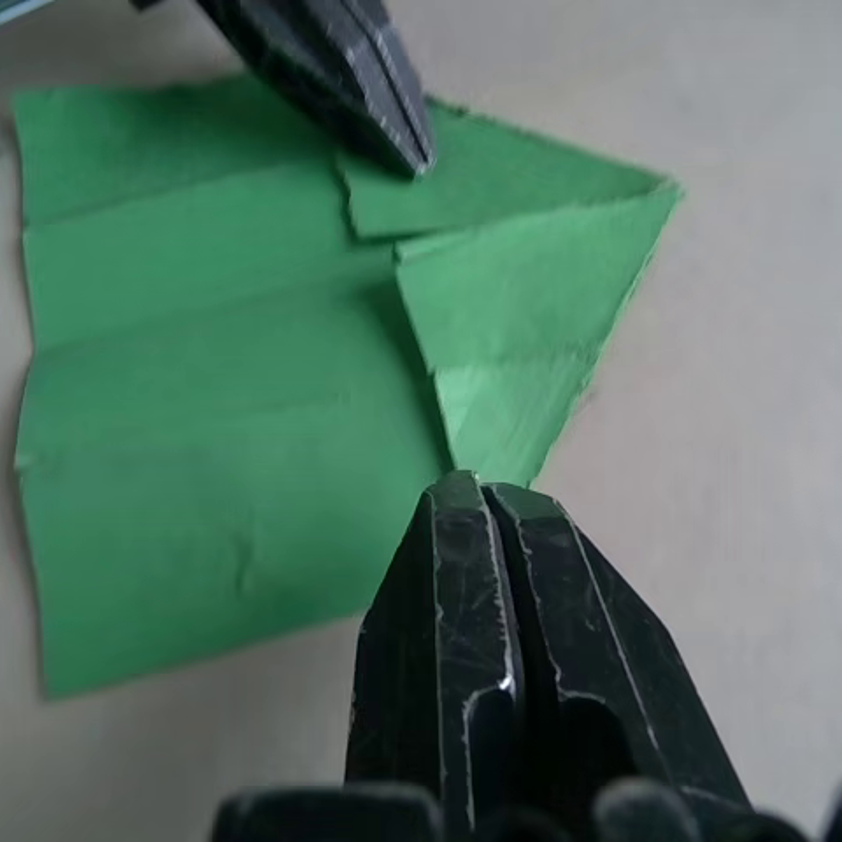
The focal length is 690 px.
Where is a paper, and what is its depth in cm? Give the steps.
Position in the image: (286, 334)
Endpoints: (27, 386), (583, 386)
Apparent size = 583 - 27 = 556 px
Physical size ≈ 12.5 cm
Depth = focal length · physical size / apparent size = 690 · 12.5 / 556 = 15.5 cm
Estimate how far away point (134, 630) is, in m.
0.13
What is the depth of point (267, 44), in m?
0.15
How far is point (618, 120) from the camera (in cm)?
18.8
